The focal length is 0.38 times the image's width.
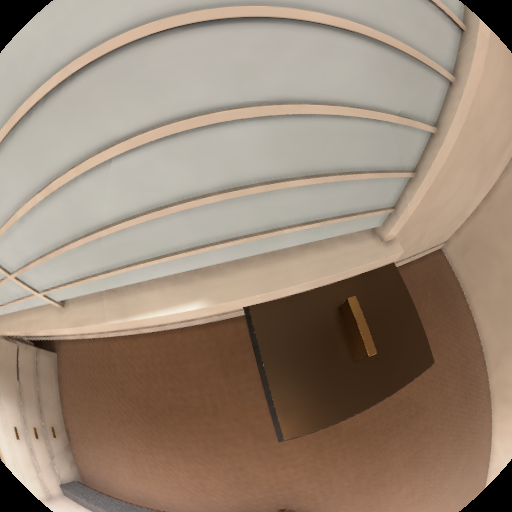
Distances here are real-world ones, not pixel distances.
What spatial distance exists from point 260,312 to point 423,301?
1412 millimetres

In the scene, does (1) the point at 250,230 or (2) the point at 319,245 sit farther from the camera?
(2) the point at 319,245

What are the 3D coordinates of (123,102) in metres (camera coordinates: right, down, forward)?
(-0.163, -0.189, 0.150)

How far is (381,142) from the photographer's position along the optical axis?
0.937 ft

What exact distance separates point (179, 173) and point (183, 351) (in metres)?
1.14

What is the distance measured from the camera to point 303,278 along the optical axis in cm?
53.3

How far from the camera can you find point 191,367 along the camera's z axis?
1.03 metres

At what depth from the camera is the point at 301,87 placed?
0.629ft

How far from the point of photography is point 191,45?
11.9cm

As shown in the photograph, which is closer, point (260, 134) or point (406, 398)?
point (260, 134)

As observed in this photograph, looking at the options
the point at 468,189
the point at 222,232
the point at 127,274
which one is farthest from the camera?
the point at 468,189

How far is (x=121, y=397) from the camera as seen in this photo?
885 mm

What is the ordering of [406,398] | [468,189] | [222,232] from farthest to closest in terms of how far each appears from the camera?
[406,398] > [468,189] > [222,232]

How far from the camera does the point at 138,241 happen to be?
36.8 cm

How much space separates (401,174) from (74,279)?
3.031 feet

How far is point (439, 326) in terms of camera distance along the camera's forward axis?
1.00 meters

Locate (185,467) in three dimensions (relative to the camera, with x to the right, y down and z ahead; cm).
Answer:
(-44.1, 132.3, 65.4)

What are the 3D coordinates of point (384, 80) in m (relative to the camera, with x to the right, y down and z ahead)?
(0.204, -0.278, 0.174)

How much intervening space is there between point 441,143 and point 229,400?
1.41m

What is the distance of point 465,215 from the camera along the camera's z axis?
905mm

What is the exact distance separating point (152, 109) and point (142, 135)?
0.04m

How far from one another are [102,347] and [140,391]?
1.554 ft

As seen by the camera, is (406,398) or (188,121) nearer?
(188,121)
